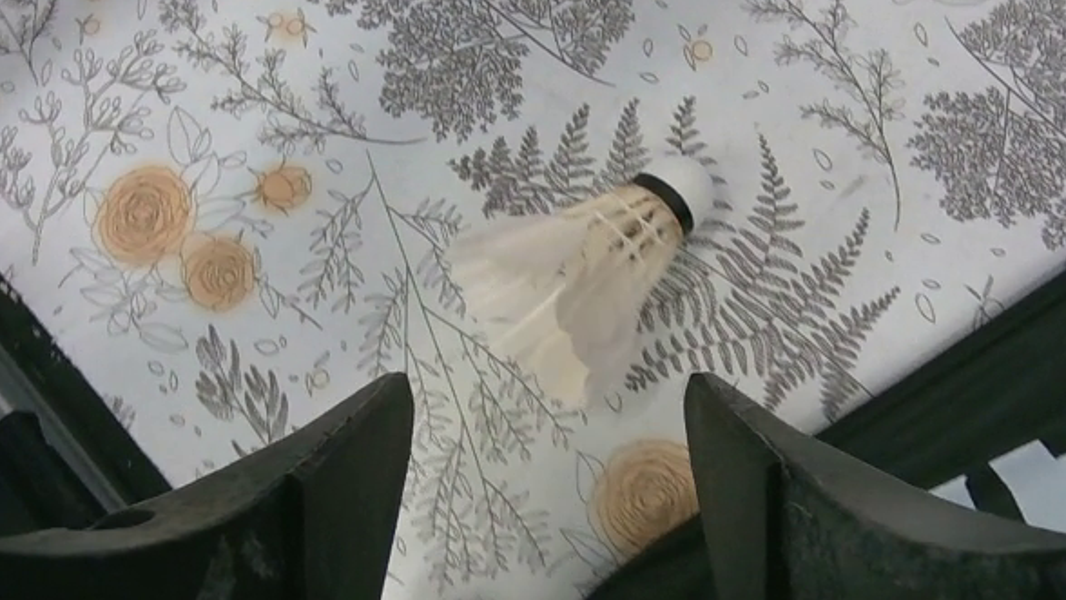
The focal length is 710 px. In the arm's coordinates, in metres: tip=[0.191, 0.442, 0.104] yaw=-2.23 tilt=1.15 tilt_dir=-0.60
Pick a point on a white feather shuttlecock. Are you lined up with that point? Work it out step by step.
White feather shuttlecock: pixel (557, 285)
Where the gripper would land if it went straight down: (582, 434)
Error right in the image ≈ 0.000 m
Error up in the image ≈ 0.033 m
Image right, in the arm's axes = (cos(yaw), sin(yaw)) = (cos(-2.23), sin(-2.23)) = (-0.612, -0.790)
Image up, in the arm's axes = (-sin(yaw), cos(yaw)) = (0.790, -0.612)
Move = error right · image right + error up · image up = 0.000 · (-0.612, -0.790) + 0.033 · (0.790, -0.612) = (0.026, -0.020) m
Target = tip + move = (0.191, 0.442) + (0.026, -0.020) = (0.217, 0.422) m
Distance to move = √(0.026² + (-0.020)²) = 0.033 m
Lined up (within 0.02 m)? 0.033 ≥ 0.02, so no
